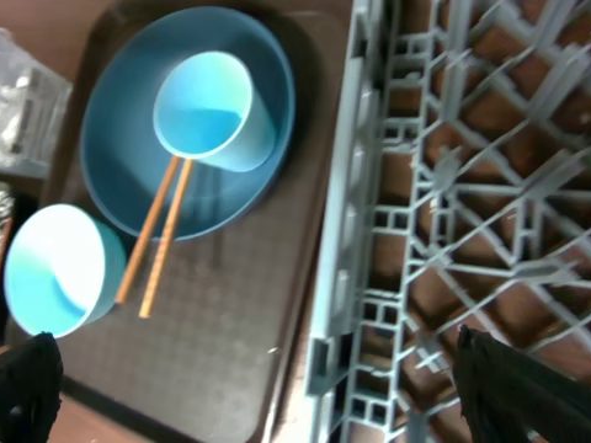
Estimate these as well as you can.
Looking at the picture, what's the actual width of the light blue cup at (212, 122), in cm? Leave out the unit.
Answer: 7.8
How distant is the light blue cup at (212, 122) from the grey rack at (395, 60), in cm? Leave out the unit.
Answer: 15.0
Checking: how far is the grey rack at (395, 60) from my camera right now, in cm? Leave out the unit.
Answer: 30.2
